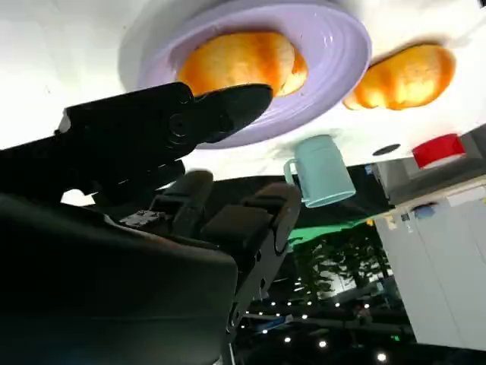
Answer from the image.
Q: would the bread @ (411, 79) be more than 3 inches across
Return a boolean.
A: False
Q: Work out whether the cup or the plate is the more distant one.
A: Farther: the cup
